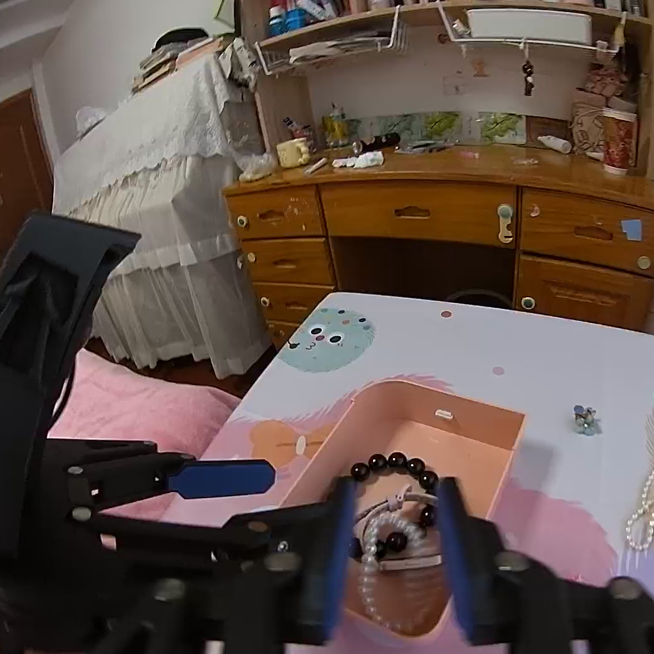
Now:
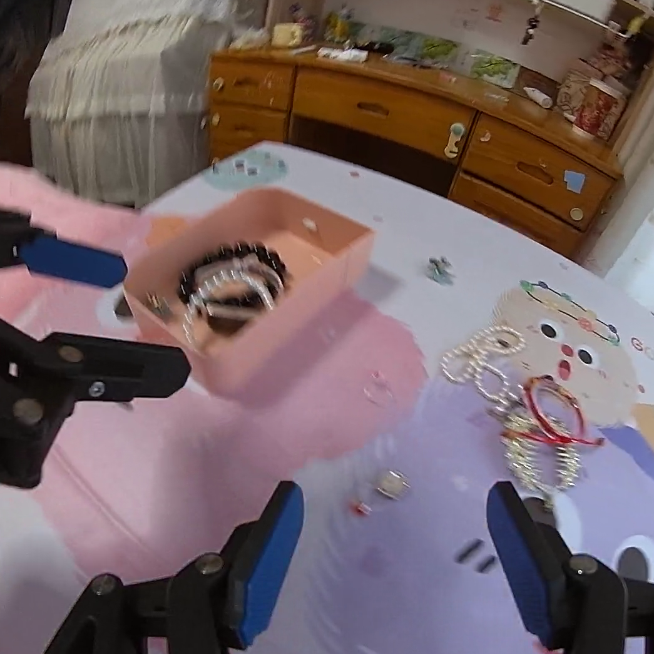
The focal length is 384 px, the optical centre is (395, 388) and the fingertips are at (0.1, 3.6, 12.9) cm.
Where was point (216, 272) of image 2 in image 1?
[372, 513]
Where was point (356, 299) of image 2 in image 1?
[520, 489]
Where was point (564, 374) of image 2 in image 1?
out of view
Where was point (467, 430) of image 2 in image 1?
out of view
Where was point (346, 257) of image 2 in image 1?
[511, 456]
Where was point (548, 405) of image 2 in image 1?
out of view
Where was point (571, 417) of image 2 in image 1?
out of view
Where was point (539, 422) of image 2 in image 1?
out of view
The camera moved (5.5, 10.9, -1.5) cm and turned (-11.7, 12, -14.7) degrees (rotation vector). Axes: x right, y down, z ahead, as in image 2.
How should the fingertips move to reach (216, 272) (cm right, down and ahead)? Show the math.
In image 1: (372, 513)
Lens distortion: too large to triangulate
Depth by eye ≈ 26.1 cm
Right of the camera ≈ -13.7 cm
Down from the camera ≈ -8.9 cm
From the fingertips = (right, down, depth) - fingertips = (-13.7, -8.9, 26.1) - (0.1, 3.6, 12.9) = (-13.8, -12.5, 13.2) cm
Between the fingers? no
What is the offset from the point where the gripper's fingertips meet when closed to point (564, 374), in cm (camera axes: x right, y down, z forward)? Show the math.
In image 1: out of view, so can't triangulate
Depth by eye ≈ 32.5 cm
Right of the camera ≈ 15.4 cm
Down from the camera ≈ -1.3 cm
From the fingertips = (right, down, depth) - fingertips = (15.4, -1.3, 32.5) - (0.1, 3.6, 12.9) = (15.3, -4.9, 19.6) cm
Between the fingers? no
